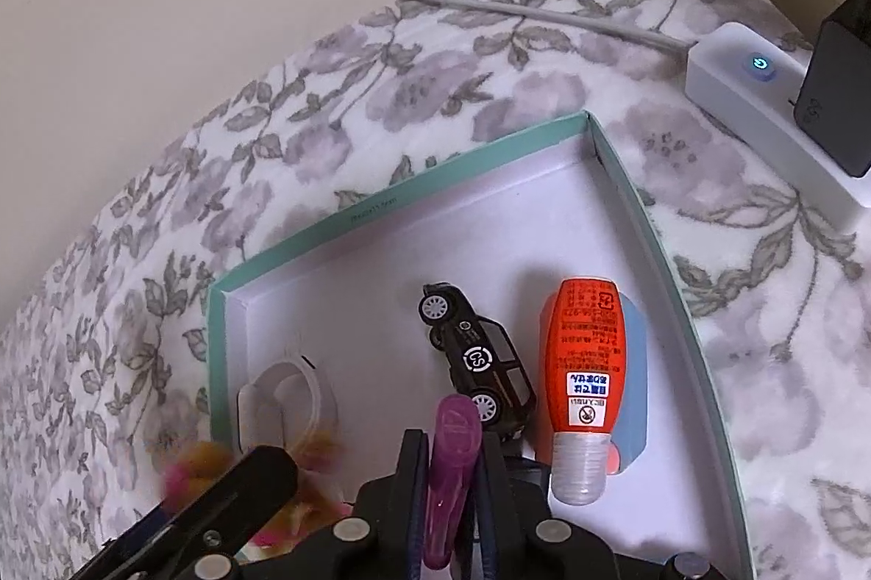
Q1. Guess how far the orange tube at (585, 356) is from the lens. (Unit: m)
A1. About 0.142 m.

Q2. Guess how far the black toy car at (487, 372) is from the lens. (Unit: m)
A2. About 0.166 m.

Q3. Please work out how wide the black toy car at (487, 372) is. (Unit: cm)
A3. About 2.7 cm.

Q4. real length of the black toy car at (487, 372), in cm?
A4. About 6.6 cm.

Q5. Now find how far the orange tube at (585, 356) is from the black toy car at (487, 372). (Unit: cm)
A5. About 3.9 cm.

